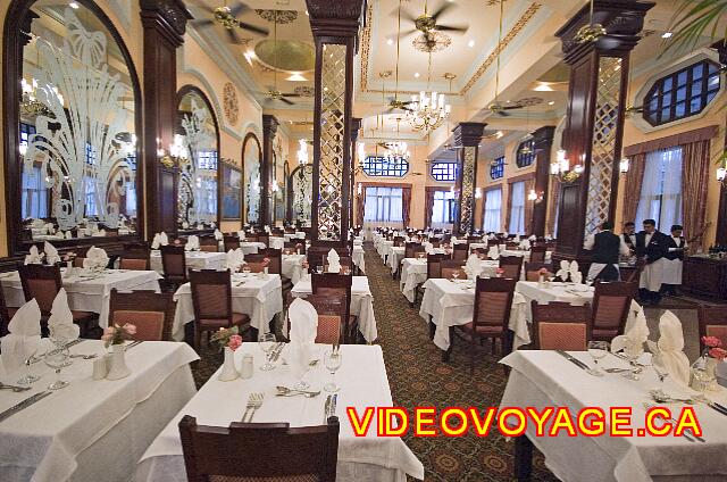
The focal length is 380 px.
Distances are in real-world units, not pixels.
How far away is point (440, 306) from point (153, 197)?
5565mm

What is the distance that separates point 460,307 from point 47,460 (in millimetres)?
3653

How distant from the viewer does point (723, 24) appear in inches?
258

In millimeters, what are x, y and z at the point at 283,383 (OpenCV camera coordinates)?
(-391, 696, 1870)

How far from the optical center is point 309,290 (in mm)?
4152

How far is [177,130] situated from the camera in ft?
26.8

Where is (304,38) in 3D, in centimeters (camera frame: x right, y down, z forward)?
(-137, -474, 895)

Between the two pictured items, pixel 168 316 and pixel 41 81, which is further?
pixel 41 81

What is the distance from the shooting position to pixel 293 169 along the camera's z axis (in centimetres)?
1962

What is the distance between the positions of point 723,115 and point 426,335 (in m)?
8.06

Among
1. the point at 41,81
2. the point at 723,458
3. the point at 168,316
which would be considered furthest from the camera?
the point at 41,81

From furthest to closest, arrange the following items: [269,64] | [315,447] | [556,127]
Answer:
[556,127] → [269,64] → [315,447]

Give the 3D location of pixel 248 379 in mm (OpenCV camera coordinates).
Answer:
(-577, 690, 1917)

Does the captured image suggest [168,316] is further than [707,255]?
No

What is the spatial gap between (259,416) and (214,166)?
31.1 ft

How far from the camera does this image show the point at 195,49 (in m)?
8.50

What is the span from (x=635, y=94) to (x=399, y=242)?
7.19 meters

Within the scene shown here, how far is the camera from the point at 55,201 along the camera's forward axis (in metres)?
5.05

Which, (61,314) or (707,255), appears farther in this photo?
(707,255)

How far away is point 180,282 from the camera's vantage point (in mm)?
6000

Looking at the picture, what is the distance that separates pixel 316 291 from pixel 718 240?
29.0 ft

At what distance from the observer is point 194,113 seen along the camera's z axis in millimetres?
8938

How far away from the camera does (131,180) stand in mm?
6605
